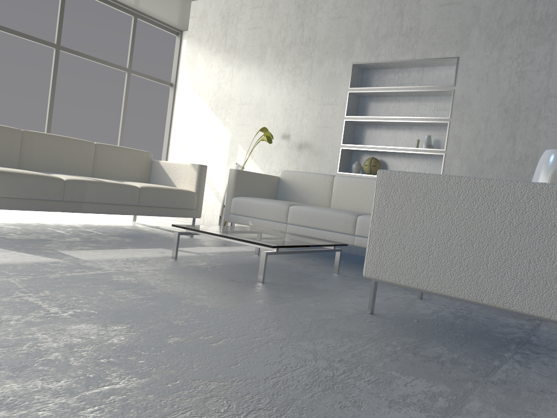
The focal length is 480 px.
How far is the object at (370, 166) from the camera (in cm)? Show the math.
Edges: (362, 166), (381, 166)
Actual span ≈ 16.1 cm
Apparent span = 381 − 362 = 19 px
Depth = focal length × actual span / apparent span = 480 × 16.1 / 19 = 406.7 cm
